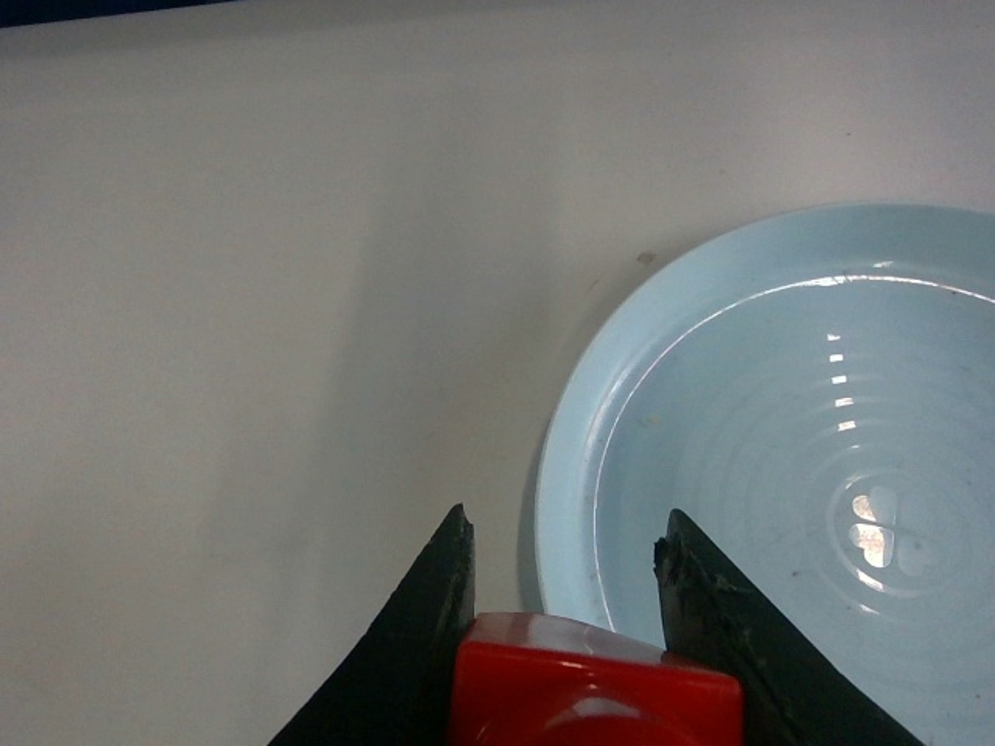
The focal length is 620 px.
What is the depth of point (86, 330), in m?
0.253
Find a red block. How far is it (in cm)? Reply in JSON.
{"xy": [540, 679], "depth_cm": 6.6}
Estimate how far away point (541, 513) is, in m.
0.173
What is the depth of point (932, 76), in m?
0.233
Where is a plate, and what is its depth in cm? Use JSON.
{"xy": [789, 389], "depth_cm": 18.4}
